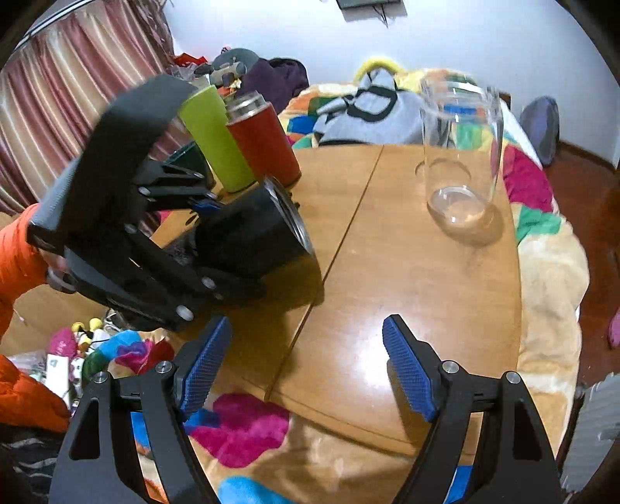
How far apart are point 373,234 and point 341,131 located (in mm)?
335

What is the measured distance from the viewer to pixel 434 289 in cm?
15.8

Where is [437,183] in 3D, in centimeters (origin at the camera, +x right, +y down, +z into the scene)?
(10.9, -6.0, 16.8)

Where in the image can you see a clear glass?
[460,155]

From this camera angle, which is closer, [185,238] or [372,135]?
[185,238]

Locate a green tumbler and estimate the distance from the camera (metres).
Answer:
[217, 140], 0.284 metres

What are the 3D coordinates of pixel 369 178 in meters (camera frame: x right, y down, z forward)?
(0.076, -0.092, 0.263)

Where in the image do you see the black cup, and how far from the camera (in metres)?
(256, 229), 0.148 metres

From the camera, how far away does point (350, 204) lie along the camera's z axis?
243 millimetres

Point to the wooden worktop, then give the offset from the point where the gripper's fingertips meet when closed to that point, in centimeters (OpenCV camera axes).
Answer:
(406, 295), offset (7.4, -0.9, 3.5)

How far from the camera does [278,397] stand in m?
0.148

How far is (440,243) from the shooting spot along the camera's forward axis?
17.9 cm

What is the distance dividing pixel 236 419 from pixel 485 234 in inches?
11.73

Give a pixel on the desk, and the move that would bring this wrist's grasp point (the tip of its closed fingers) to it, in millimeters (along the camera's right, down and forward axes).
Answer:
[406, 271], offset (79, -25, 46)

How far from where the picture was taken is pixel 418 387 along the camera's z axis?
68mm

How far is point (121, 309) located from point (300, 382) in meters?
0.123

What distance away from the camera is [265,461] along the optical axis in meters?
0.148

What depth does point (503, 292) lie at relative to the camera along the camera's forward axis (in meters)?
0.133

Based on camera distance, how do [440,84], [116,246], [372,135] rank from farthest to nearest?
[372,135] > [440,84] > [116,246]

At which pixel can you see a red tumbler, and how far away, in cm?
(267, 144), 25.8 cm

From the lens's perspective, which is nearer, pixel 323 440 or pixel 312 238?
pixel 323 440

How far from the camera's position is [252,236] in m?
0.150

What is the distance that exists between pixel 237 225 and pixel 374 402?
0.471 feet
